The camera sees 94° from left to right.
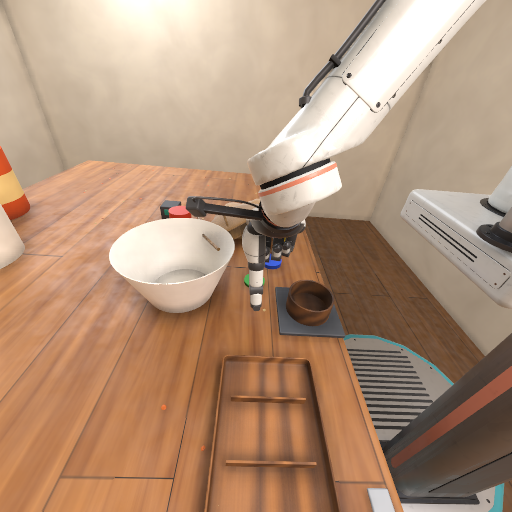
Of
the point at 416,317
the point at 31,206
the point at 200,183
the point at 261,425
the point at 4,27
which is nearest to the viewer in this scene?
the point at 261,425

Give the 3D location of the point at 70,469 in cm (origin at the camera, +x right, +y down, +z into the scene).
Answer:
(-23.7, 27.3, 30.3)

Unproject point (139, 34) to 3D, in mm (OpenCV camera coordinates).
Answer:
(-896, -1704, 1824)

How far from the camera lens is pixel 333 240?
7.590ft

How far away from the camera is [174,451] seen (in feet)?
1.072

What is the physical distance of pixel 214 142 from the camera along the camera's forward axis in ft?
7.436

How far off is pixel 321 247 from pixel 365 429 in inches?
75.02

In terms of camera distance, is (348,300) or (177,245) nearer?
(177,245)

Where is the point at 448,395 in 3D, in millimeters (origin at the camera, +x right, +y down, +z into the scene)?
(418, 303, 515)

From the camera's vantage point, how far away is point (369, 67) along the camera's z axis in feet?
0.660

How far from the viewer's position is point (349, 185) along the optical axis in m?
2.512

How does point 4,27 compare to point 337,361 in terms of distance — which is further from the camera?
point 4,27

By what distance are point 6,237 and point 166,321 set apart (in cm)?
47.8

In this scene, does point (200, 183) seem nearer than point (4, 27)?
Yes

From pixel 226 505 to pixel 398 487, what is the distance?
2.156ft

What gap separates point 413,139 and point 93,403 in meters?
2.696

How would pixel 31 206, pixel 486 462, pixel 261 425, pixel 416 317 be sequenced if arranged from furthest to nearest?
pixel 416 317 → pixel 31 206 → pixel 486 462 → pixel 261 425

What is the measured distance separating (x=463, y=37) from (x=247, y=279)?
2.395m

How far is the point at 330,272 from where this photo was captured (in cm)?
189.3

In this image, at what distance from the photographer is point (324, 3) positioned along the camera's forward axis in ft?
5.677

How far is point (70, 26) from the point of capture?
5.897ft

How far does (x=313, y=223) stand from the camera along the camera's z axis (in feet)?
8.462

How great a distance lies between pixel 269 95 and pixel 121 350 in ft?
7.466
